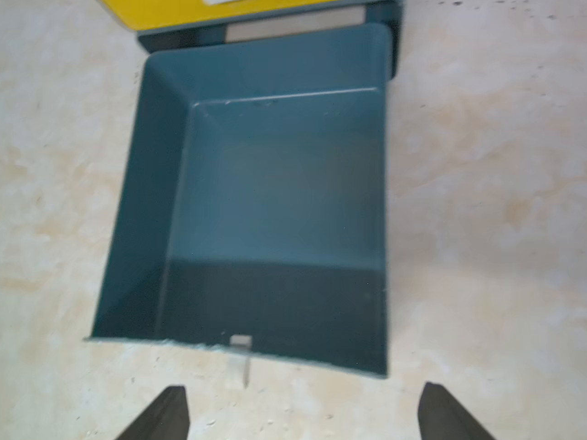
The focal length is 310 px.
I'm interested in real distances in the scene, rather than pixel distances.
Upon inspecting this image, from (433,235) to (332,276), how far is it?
0.250 ft

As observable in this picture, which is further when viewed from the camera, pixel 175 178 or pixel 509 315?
pixel 175 178

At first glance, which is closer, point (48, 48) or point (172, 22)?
point (172, 22)

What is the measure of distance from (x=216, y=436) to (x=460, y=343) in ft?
0.590

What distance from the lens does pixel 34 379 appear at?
0.904ft

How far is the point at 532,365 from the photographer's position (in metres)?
0.183

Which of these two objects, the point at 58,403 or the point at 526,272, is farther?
the point at 58,403

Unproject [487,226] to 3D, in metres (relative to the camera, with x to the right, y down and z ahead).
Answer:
(0.133, 0.004, 0.205)

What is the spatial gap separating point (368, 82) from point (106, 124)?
0.259m

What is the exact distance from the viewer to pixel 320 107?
0.252m

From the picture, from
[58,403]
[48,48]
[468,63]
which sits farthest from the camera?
[48,48]

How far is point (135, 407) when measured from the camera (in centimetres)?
24.6

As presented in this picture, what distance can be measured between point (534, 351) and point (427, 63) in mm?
204

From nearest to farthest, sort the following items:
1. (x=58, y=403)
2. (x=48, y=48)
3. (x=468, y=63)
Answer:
1. (x=468, y=63)
2. (x=58, y=403)
3. (x=48, y=48)

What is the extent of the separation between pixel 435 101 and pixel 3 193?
428 mm

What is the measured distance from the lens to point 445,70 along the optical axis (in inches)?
9.21

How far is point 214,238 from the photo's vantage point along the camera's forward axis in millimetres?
255

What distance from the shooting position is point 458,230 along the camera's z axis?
20.9 cm

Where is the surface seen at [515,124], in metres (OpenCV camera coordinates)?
(0.161, -0.065, 0.213)

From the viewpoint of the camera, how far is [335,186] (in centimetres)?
23.6

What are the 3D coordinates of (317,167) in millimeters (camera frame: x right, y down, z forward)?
(20, -39, 243)

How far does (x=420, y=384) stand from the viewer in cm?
19.7

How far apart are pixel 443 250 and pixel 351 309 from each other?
0.074m
